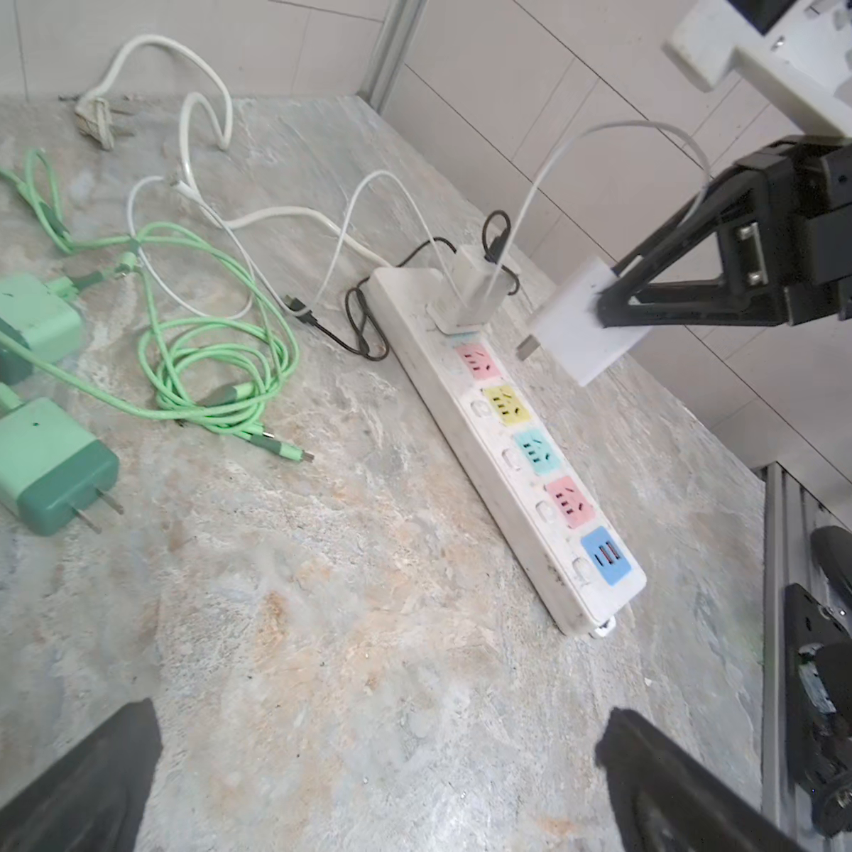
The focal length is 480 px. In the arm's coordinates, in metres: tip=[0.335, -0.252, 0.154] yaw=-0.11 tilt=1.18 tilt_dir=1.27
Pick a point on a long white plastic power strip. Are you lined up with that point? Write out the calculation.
Long white plastic power strip: pixel (527, 473)
Going straight down, the gripper lands at: (231, 800)
Offset right in the image: about 0.172 m
Offset up in the image: about 0.185 m
Image right, in the arm's axes = (cos(yaw), sin(yaw)) = (cos(-0.11), sin(-0.11)) = (0.994, -0.110)
Image up, in the arm's axes = (-sin(yaw), cos(yaw)) = (0.110, 0.994)
Move = offset right * image right + offset up * image up = 0.172 * (0.994, -0.110) + 0.185 * (0.110, 0.994) = (0.191, 0.165) m
Goal = tip + move = (0.335, -0.252) + (0.191, 0.165) = (0.526, -0.087) m
Length of the move = sqrt(0.191^2 + 0.165^2) = 0.252 m
Lined up (within 0.02 m)? 0.252 >= 0.02, so no
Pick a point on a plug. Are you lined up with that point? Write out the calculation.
Plug: pixel (582, 332)
Going straight down, the gripper lands at: (231, 800)
Offset right in the image: about 0.138 m
Offset up in the image: about 0.202 m
Image right, in the arm's axes = (cos(yaw), sin(yaw)) = (cos(-0.11), sin(-0.11)) = (0.994, -0.110)
Image up, in the arm's axes = (-sin(yaw), cos(yaw)) = (0.110, 0.994)
Move = offset right * image right + offset up * image up = 0.138 * (0.994, -0.110) + 0.202 * (0.110, 0.994) = (0.159, 0.186) m
Goal = tip + move = (0.335, -0.252) + (0.159, 0.186) = (0.494, -0.066) m
Length of the move = sqrt(0.159^2 + 0.186^2) = 0.245 m
Lined up (within 0.02 m)? 0.245 >= 0.02, so no
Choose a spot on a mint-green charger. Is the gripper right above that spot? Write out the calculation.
Mint-green charger: pixel (39, 466)
Going straight down, the gripper lands at: (231, 800)
Offset right in the image: about -0.108 m
Offset up in the image: about 0.108 m
Image right, in the arm's axes = (cos(yaw), sin(yaw)) = (cos(-0.11), sin(-0.11)) = (0.994, -0.110)
Image up, in the arm's axes = (-sin(yaw), cos(yaw)) = (0.110, 0.994)
Move = offset right * image right + offset up * image up = -0.108 * (0.994, -0.110) + 0.108 * (0.110, 0.994) = (-0.095, 0.119) m
Goal = tip + move = (0.335, -0.252) + (-0.095, 0.119) = (0.240, -0.133) m
Length of the move = sqrt((-0.095)^2 + 0.119^2) = 0.152 m
Lined up (within 0.02 m)? 0.152 >= 0.02, so no
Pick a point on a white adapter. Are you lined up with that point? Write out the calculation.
White adapter: pixel (472, 292)
Going straight down, the gripper lands at: (231, 800)
Offset right in the image: about 0.111 m
Offset up in the image: about 0.295 m
Image right, in the arm's axes = (cos(yaw), sin(yaw)) = (cos(-0.11), sin(-0.11)) = (0.994, -0.110)
Image up, in the arm's axes = (-sin(yaw), cos(yaw)) = (0.110, 0.994)
Move = offset right * image right + offset up * image up = 0.111 * (0.994, -0.110) + 0.295 * (0.110, 0.994) = (0.143, 0.281) m
Goal = tip + move = (0.335, -0.252) + (0.143, 0.281) = (0.478, 0.029) m
Length of the move = sqrt(0.143^2 + 0.281^2) = 0.315 m
Lined up (within 0.02 m)? 0.315 >= 0.02, so no
